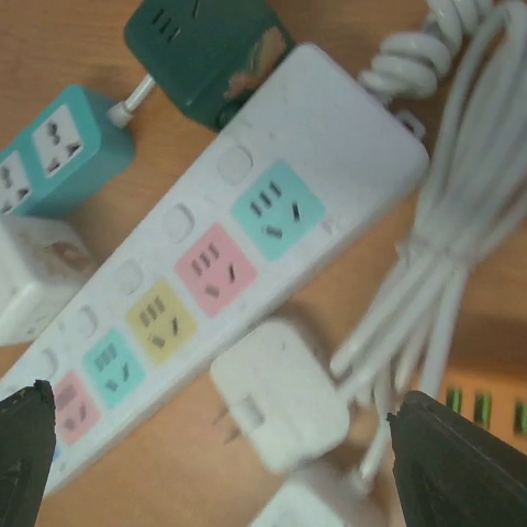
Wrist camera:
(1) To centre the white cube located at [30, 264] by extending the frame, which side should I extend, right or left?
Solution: left
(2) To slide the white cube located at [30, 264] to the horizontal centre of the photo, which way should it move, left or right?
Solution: right
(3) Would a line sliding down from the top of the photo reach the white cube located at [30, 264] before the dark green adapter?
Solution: no
